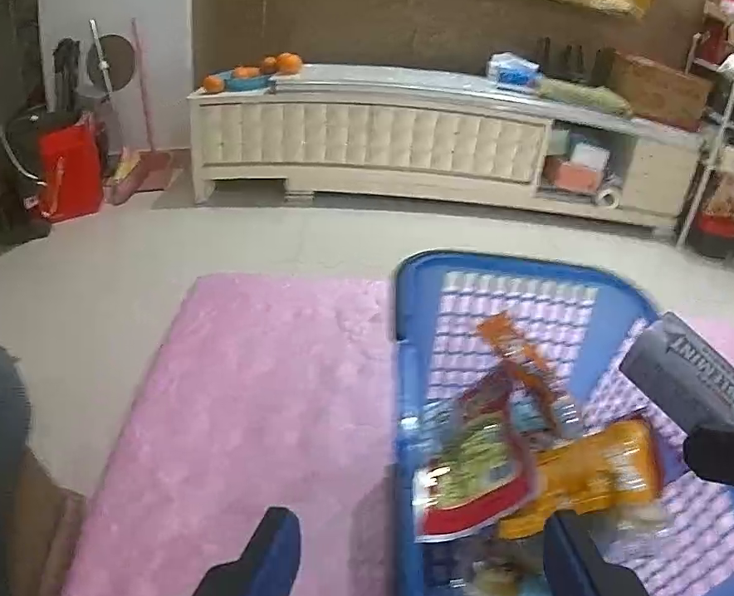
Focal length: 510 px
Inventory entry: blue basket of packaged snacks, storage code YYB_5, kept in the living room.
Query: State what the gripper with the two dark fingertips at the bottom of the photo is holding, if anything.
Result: The gripper at the bottom isn't holding anything, as its fingertips are spread apart.
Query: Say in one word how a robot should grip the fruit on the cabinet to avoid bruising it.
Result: Gently
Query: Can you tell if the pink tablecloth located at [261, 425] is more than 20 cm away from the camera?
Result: Yep
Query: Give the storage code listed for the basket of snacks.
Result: The storage code listed is YYB_5.
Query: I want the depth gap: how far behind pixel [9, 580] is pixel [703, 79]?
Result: Roughly 102.8 cm
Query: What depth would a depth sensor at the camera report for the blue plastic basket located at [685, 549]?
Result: Roughly 20.9 cm
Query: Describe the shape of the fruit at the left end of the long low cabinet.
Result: The fruit is round, like small balls.
